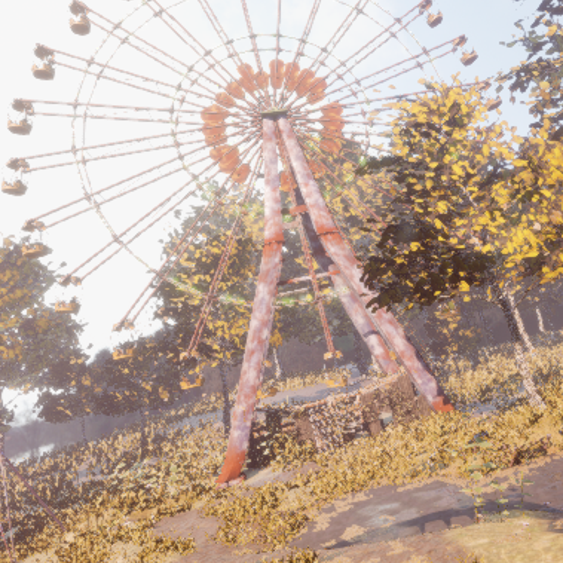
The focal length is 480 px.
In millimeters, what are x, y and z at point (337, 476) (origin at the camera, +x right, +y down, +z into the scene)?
(3230, 10200, 26434)

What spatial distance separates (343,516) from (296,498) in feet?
12.4

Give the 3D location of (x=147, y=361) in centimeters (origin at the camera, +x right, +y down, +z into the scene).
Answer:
(-1407, 835, 5574)

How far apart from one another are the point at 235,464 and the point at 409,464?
1216 centimetres

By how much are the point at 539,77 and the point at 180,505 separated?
125ft

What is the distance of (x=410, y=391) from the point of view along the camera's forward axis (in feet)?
117

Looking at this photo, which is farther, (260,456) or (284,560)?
(260,456)

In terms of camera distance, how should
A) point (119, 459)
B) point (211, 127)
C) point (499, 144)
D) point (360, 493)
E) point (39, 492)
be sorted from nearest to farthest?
point (360, 493) < point (499, 144) < point (211, 127) < point (39, 492) < point (119, 459)

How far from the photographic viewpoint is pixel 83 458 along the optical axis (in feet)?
189

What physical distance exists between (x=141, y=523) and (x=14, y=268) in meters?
46.7

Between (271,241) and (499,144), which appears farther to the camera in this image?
(271,241)

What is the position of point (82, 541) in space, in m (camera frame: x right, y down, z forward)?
(-8.56, 11.35, 24.02)

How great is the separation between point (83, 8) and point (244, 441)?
41072mm

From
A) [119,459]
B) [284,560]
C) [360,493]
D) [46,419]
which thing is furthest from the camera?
[46,419]

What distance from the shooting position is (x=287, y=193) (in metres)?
71.8

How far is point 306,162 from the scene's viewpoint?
38686 mm

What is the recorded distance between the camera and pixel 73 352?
226ft

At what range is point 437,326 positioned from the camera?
5554cm

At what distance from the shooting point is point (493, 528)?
47.4ft

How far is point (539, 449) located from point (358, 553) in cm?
1154

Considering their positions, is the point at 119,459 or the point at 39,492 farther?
the point at 119,459

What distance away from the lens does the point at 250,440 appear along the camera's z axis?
35.2 m

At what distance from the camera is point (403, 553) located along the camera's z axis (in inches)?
548
